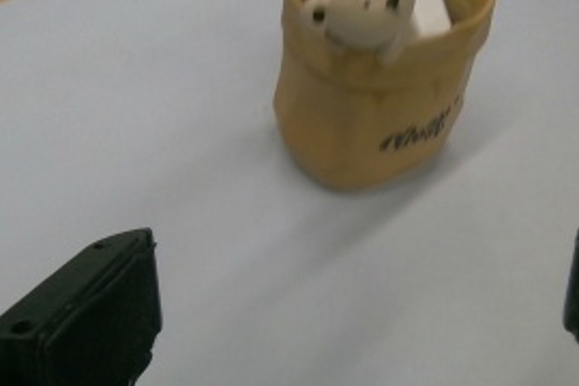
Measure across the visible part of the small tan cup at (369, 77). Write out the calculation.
True span: about 7.5 cm
Endpoints: (279, 77), (468, 77)
Apparent span = 468 - 279 = 189 px
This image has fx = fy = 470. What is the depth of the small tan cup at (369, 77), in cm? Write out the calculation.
Distance = focal length * true span / apparent span = 470 * 7.5 / 189 = 18.7 cm
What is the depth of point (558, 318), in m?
0.183
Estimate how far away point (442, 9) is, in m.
0.164
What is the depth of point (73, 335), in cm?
6.5
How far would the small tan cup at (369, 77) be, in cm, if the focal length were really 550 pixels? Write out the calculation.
Distance = focal length * true span / apparent span = 550 * 7.5 / 189 = 21.8 cm
